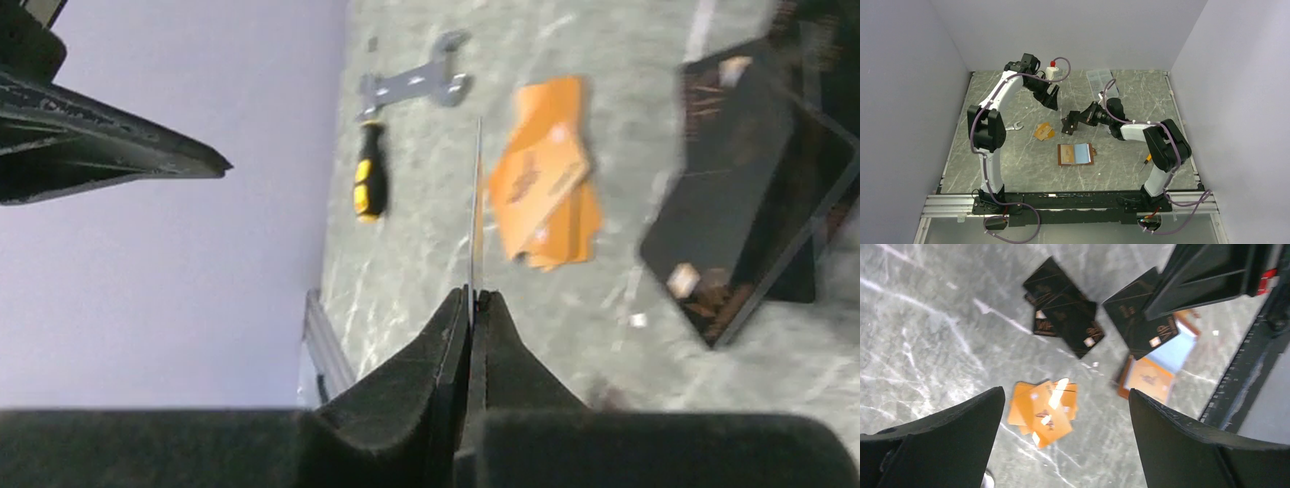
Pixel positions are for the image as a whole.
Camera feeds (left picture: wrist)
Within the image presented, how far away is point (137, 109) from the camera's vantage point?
0.661 metres

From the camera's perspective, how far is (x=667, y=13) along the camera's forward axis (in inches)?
9.21

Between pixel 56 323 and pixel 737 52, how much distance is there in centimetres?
73.5

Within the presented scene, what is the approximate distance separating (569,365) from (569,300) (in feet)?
0.103

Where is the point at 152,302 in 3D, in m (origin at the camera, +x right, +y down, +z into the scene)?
(-0.310, 0.066, 0.750)

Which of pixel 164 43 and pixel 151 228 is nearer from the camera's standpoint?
pixel 164 43

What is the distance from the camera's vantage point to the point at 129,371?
2.531 feet

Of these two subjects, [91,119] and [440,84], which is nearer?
[91,119]

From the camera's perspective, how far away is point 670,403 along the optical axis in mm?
236

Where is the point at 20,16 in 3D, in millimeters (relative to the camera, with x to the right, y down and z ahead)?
(-129, -72, 212)

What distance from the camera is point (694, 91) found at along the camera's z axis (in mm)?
219

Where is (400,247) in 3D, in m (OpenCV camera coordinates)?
(-0.022, 0.003, 0.513)

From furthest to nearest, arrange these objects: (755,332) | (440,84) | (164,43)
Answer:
(164,43) > (440,84) > (755,332)

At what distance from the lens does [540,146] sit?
1.025 ft

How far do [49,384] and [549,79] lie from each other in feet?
2.239

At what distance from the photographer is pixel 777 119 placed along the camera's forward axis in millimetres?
185

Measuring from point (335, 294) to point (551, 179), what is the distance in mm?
442

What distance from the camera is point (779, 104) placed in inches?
7.25

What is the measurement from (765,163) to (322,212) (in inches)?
25.08

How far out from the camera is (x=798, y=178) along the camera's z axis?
179mm

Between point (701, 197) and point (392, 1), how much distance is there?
390mm

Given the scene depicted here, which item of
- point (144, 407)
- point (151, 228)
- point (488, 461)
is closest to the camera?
point (488, 461)

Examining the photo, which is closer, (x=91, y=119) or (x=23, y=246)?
(x=91, y=119)
